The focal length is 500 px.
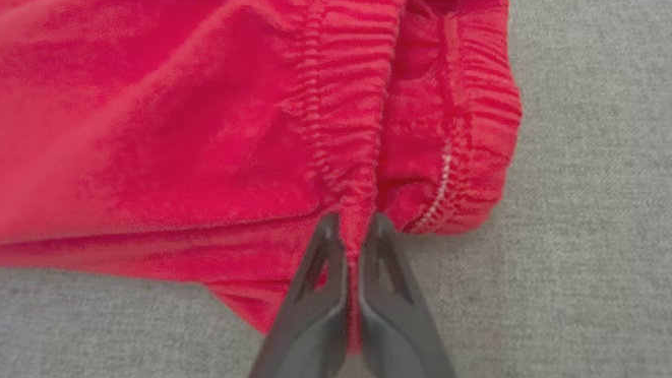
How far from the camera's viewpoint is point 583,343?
0.347ft

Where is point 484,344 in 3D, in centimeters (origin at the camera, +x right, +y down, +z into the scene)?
(3.3, 3.4, 10.9)

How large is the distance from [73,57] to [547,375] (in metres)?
0.134

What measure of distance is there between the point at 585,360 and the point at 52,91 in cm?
14.2

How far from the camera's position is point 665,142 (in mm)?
127

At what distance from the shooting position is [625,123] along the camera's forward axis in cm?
13.2

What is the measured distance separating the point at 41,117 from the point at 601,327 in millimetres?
142

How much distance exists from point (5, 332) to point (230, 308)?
0.189 ft

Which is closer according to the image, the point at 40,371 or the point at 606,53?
the point at 40,371

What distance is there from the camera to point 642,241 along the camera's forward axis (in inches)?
4.52

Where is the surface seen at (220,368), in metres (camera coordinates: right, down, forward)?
(-0.026, 0.041, 0.116)

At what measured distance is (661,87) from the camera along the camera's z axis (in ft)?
0.451

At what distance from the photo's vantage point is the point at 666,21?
0.153 metres

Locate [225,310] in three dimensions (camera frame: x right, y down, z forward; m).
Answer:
(-0.026, 0.029, 0.122)

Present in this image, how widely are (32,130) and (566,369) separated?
0.137m

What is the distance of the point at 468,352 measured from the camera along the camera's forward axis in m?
0.109

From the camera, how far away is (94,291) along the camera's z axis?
130 mm

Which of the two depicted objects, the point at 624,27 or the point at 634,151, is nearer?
the point at 634,151

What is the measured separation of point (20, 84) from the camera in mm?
132

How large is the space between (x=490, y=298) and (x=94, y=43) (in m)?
0.114
